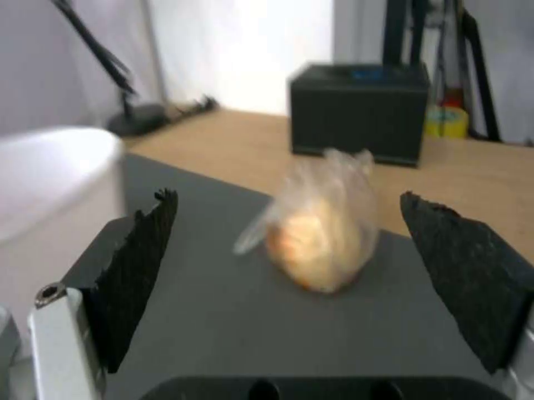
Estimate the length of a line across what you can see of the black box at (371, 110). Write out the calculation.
Real size: about 19.5 cm
Endpoints: (289, 101), (425, 116)
Apparent size = sqrt((425 - 289)^2 + (116 - 101)^2) = 137 px
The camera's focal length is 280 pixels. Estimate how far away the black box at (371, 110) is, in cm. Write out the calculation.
Depth = focal length * real size / apparent size = 280 * 19.5 / 137 = 39.9 cm
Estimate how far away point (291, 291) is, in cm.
26.5
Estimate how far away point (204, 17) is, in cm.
68.3
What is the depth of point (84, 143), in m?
0.347
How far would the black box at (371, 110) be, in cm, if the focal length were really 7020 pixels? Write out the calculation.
Depth = focal length * real size / apparent size = 7020 * 19.5 / 137 = 999.2 cm
